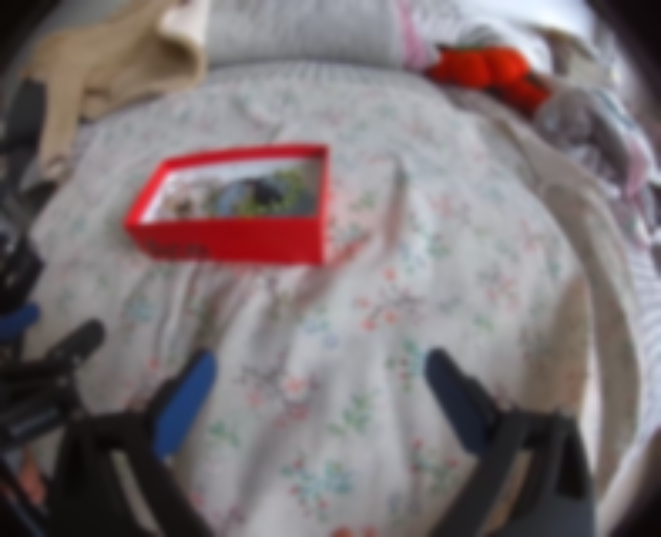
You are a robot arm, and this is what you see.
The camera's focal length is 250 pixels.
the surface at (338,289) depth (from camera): 19.5 centimeters
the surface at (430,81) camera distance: 52.5 centimeters
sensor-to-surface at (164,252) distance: 20.8 centimeters
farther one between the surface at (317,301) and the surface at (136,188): the surface at (136,188)
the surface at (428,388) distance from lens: 16.0 centimeters
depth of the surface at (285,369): 16.6 centimeters
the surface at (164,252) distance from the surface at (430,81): 78.9 centimeters
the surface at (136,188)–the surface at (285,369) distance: 32.3 centimeters
